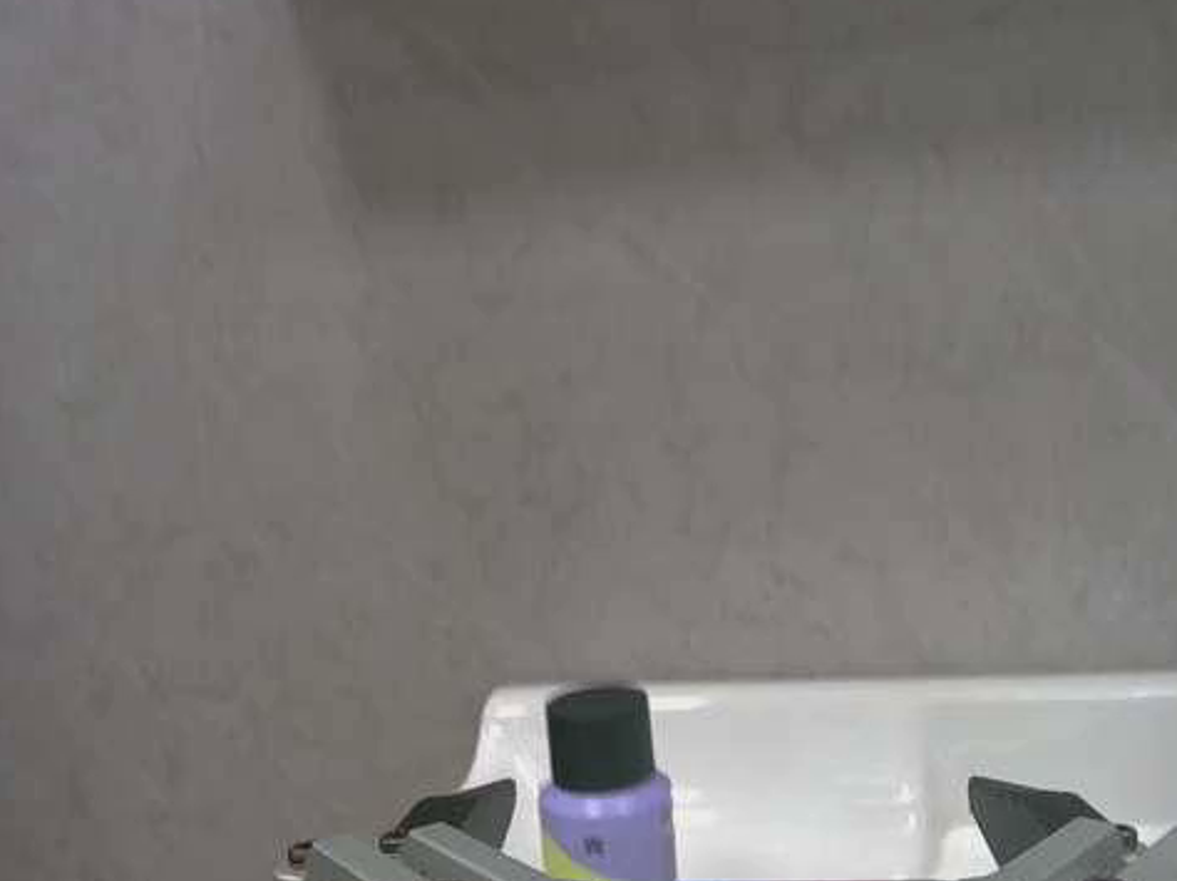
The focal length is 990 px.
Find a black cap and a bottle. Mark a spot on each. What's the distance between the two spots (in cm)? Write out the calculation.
Black cap: at (599, 723), depth ≈ 30.8 cm
Bottle: at (609, 797), depth ≈ 31.0 cm
Gap across the image ≈ 2.4 cm
Depth gap = 31.0 - 30.8 = 0.2 cm
Total distance = sqrt(gap across the image^2 + depth gap^2) = sqrt(2.4^2 + 0.2^2) = 2.4 cm
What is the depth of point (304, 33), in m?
0.450
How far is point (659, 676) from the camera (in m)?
0.499
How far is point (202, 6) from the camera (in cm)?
45.3
